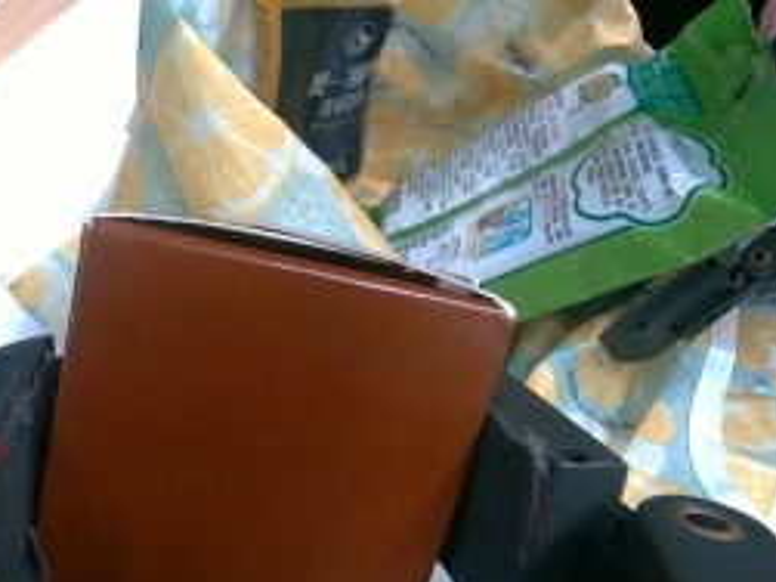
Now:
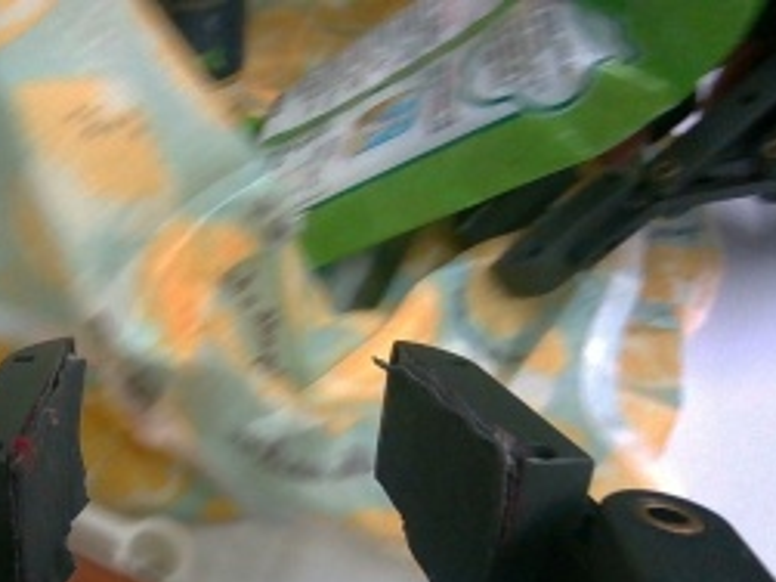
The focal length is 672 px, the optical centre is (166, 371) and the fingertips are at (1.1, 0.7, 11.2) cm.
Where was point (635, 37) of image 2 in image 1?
[731, 163]
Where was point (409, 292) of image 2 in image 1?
[529, 376]
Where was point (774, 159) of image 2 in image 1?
out of view
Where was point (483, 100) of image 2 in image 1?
[595, 215]
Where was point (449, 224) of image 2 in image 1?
[564, 310]
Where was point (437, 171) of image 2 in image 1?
[555, 273]
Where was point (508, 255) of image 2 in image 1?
[615, 333]
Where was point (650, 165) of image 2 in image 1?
[745, 252]
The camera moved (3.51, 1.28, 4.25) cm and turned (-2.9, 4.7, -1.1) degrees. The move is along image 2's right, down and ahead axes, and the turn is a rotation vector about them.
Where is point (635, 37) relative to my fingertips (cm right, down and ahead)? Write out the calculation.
In image 1: (731, 163)
Lens distortion: small
Without the rotation = (731, 163) rotated by (2.9, -4.7, 1.1) degrees = (655, 149)
Shift in y = 149 - 37 = 112 px
Pixels from centre = 149 - 371 = -222 px
Depth = (focal length × move down - pixels from centre × move ahead) / shift = (672 × 1.28 - (-222) × 4.25) / 112 = (860.16 - (-943.5)) / 112 = 1803.66 / 112 = 16.1 cm
Right of the camera ≈ 11.4 cm
Down from the camera ≈ -8.1 cm
Offset = (right, down, depth) - fingertips = (11.4, -8.1, 16.1) - (1.1, 0.7, 11.2) = (10.3, -8.8, 4.9) cm
Between the fingers? no
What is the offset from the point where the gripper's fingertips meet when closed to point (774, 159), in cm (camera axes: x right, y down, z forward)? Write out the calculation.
In image 1: out of view, so can't triangulate
Depth by eye ≈ 17.2 cm
Right of the camera ≈ 15.7 cm
Down from the camera ≈ -5.5 cm
Offset = (right, down, depth) - fingertips = (15.7, -5.5, 17.2) - (1.1, 0.7, 11.2) = (14.6, -6.2, 6.0) cm
Between the fingers? no
